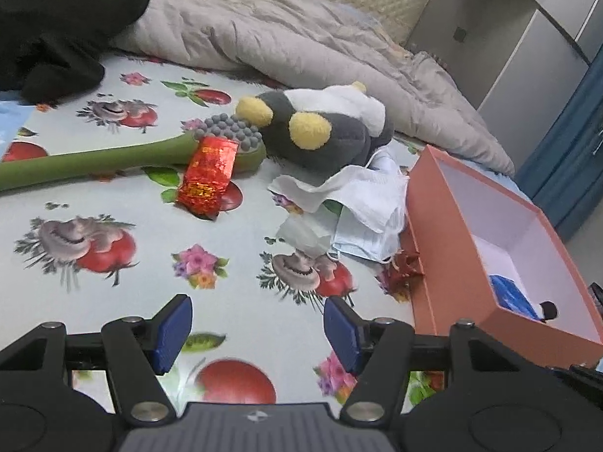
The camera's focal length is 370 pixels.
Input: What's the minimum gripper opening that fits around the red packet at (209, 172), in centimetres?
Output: 5.6 centimetres
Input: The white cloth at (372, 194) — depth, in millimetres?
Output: 500 millimetres
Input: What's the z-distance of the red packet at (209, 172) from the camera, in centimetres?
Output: 44.0 centimetres
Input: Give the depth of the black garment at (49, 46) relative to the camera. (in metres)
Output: 0.434 metres
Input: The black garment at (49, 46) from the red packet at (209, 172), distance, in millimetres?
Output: 319 millimetres
